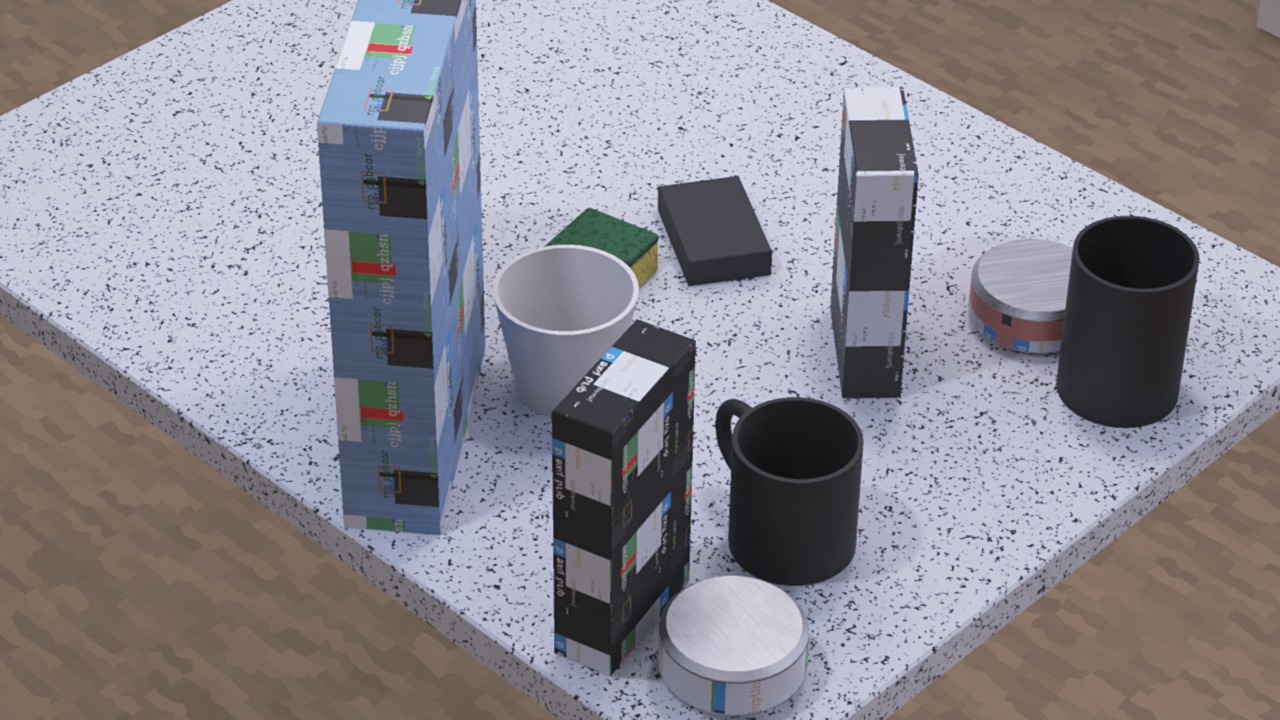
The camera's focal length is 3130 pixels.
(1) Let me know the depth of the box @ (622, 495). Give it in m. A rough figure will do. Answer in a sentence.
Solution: Its depth is about 1.7 m.
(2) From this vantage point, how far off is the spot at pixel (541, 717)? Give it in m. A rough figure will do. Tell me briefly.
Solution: Somewhere near 2.8 m.
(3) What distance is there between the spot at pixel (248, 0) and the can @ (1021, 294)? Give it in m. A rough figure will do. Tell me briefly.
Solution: Looks like 0.7 m.
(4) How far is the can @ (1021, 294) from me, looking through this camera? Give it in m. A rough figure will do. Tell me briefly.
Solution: 2.0 m from the camera.
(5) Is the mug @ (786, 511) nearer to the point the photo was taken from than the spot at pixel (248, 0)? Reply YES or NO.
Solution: YES
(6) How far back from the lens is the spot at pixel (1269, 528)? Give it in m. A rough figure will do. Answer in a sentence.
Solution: The depth is 3.0 m.
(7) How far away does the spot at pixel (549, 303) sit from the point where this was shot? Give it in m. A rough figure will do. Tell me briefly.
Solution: 2.0 m, roughly.
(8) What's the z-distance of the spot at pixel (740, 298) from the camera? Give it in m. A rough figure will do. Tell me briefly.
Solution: Approximately 2.0 m.
